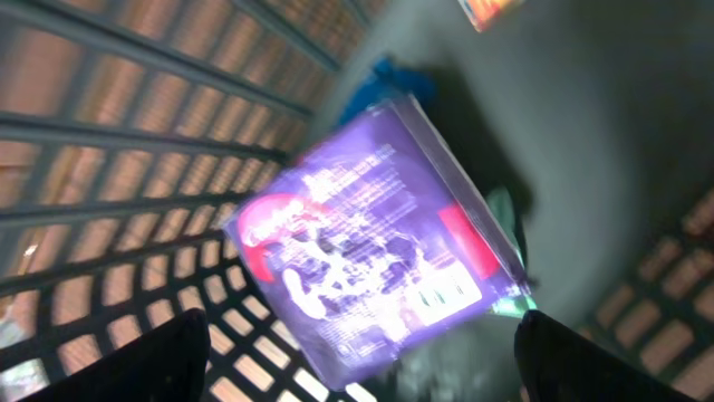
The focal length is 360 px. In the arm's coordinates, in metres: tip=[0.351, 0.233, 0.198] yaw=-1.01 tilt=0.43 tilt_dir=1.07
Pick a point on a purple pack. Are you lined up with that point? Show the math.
Purple pack: at (377, 252)
Spot straight below the gripper: (396, 253)
Offset right in the picture ≈ -0.009 m
Offset up in the picture ≈ 0.000 m
Picture right, in the arm's axes = (cos(yaw), sin(yaw)) = (cos(-1.01), sin(-1.01)) = (0.532, -0.847)
Picture up, in the arm's axes = (-sin(yaw), cos(yaw)) = (0.847, 0.532)
Move = offset right * picture right + offset up * picture up = -0.009 * (0.532, -0.847) + 0.000 * (0.847, 0.532) = (-0.005, 0.008) m
New position = tip + move = (0.351, 0.233) + (-0.005, 0.008) = (0.346, 0.241) m
Distance to move = sqrt((-0.005)^2 + 0.008^2) = 0.009 m
Lined up (within 0.02 m)? 0.009 < 0.02, so yes
